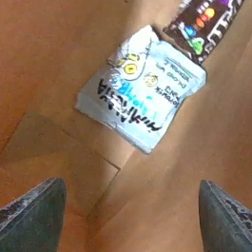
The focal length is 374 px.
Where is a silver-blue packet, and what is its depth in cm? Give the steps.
Location: (140, 88)
Edges: (110, 128), (174, 46)
Span in pixels = √((174 - 110)² + (128 - 46)²) = 104 px
Physical span ≈ 8.9 cm
Distance = focal length × physical span / span in pixels = 374 × 8.9 / 104 = 32.0 cm
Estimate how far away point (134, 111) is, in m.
0.323
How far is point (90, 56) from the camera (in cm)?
31.5
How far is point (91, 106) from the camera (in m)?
0.318
